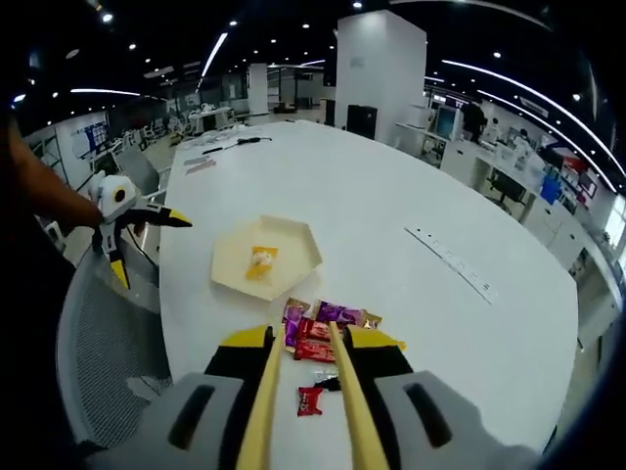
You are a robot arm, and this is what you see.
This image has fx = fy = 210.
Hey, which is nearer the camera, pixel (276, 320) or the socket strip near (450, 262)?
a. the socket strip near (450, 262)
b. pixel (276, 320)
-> b.
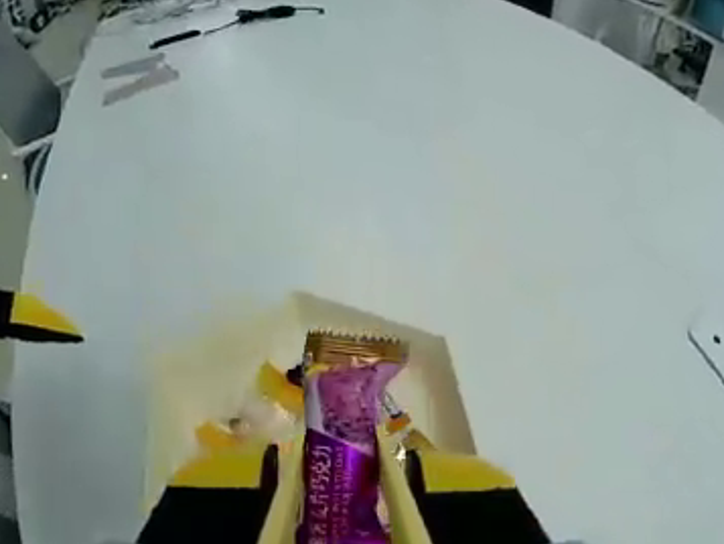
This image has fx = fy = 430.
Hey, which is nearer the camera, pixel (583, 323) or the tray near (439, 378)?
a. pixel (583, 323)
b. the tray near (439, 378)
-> b.
